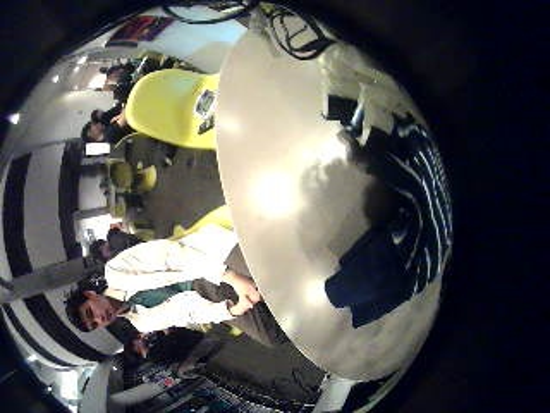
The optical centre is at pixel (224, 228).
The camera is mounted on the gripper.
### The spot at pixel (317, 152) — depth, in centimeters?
10.3cm.

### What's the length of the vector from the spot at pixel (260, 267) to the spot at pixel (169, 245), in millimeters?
468mm.

